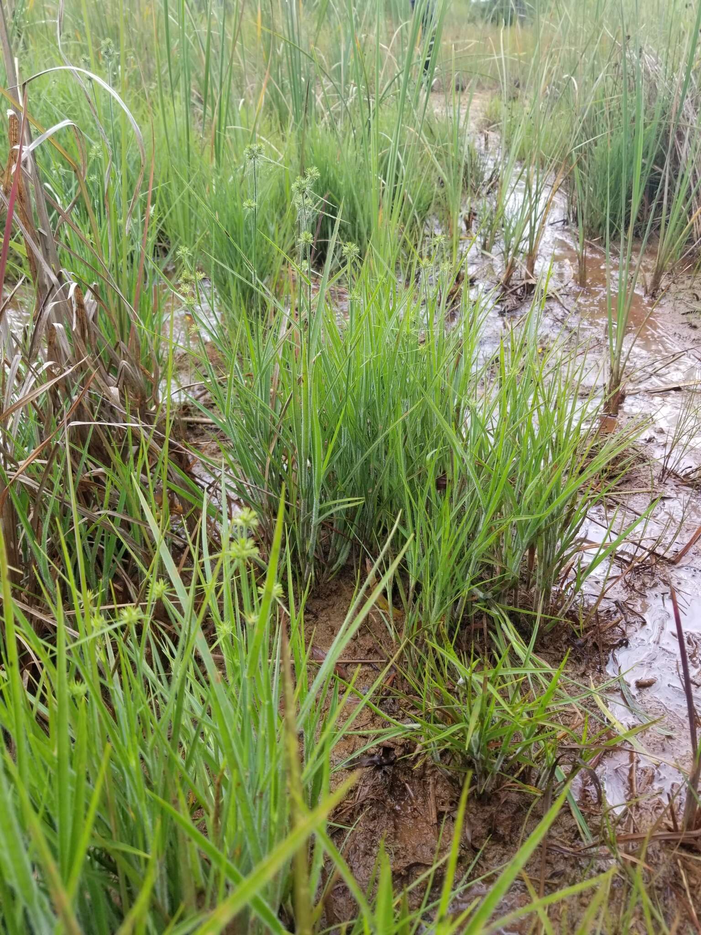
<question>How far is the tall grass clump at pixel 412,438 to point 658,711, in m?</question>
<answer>0.491 m</answer>
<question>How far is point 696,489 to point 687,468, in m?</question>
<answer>0.055 m</answer>
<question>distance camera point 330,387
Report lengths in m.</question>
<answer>1.112 m</answer>
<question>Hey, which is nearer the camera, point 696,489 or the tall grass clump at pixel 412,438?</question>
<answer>The tall grass clump at pixel 412,438</answer>
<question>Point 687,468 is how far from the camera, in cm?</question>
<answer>138.8 cm</answer>
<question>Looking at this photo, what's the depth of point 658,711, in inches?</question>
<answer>38.8 in</answer>
